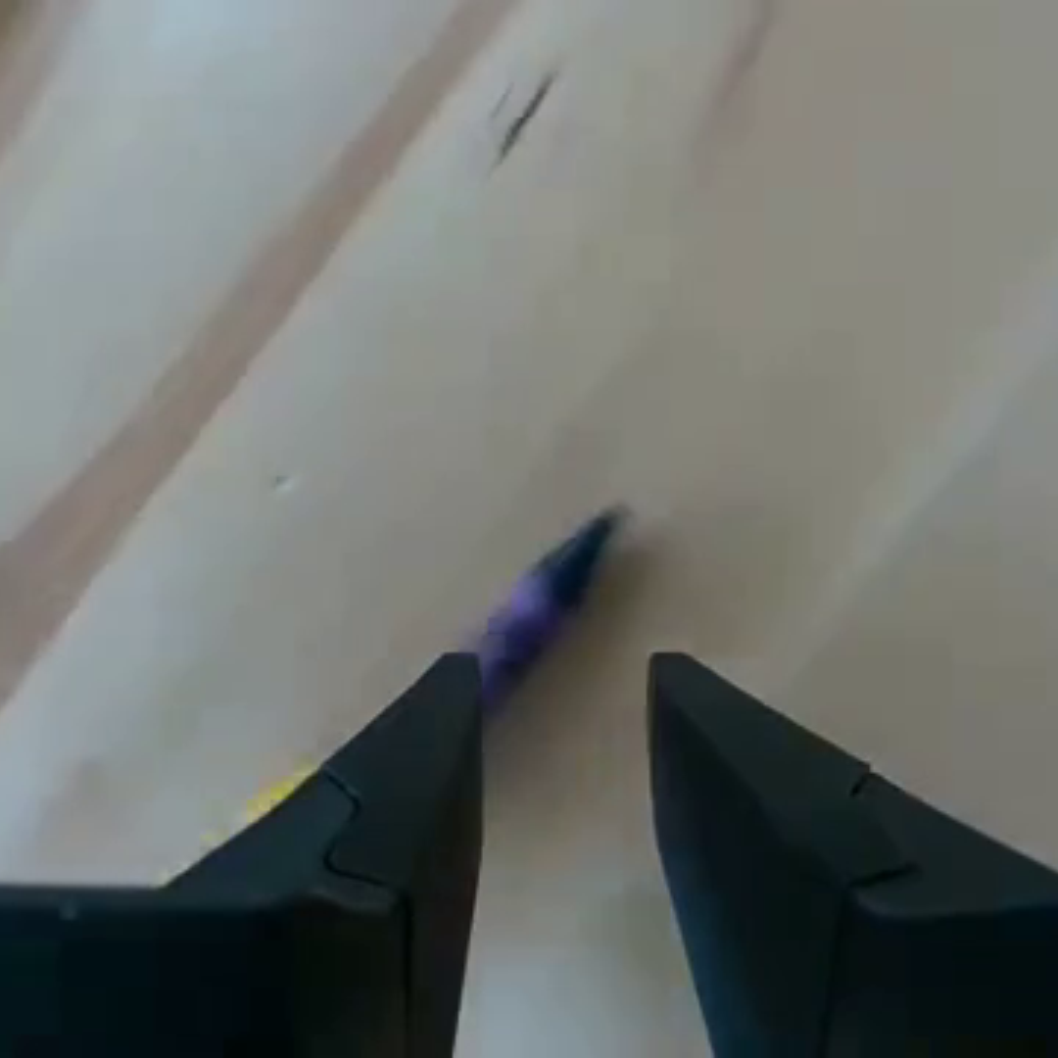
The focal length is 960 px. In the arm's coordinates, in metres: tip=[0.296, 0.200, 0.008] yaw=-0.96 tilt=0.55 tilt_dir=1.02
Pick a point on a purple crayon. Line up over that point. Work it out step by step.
Purple crayon: pixel (548, 598)
Spot straight below the gripper: (597, 700)
Offset right in the picture ≈ -0.006 m
Offset up in the picture ≈ 0.014 m
Picture right, in the arm's axes = (cos(yaw), sin(yaw)) = (cos(-0.96), sin(-0.96)) = (0.574, -0.819)
Picture up, in the arm's axes = (-sin(yaw), cos(yaw)) = (0.819, 0.574)
Move = offset right × picture right + offset up × picture up = -0.006 × (0.574, -0.819) + 0.014 × (0.819, 0.574) = (0.008, 0.013) m
Goal = tip + move = (0.296, 0.200) + (0.008, 0.013) = (0.304, 0.213) m
Distance to move = √(0.008² + 0.013²) = 0.015 m
Lined up to begin with (within 0.02 m)? 0.015 < 0.02, so yes
